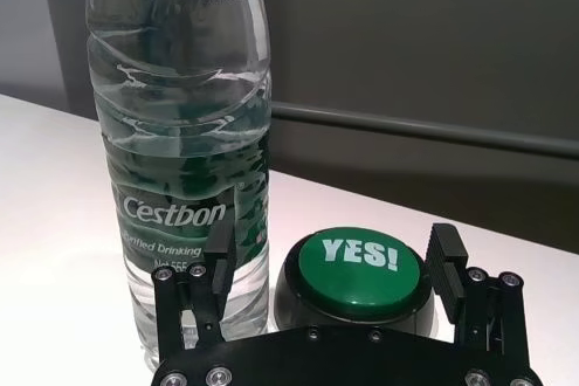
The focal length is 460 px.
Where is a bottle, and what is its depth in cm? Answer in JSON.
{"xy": [176, 14], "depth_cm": 12.2}
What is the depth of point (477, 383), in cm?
10.2
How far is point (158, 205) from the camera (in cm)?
15.5
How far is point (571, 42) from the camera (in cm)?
66.2
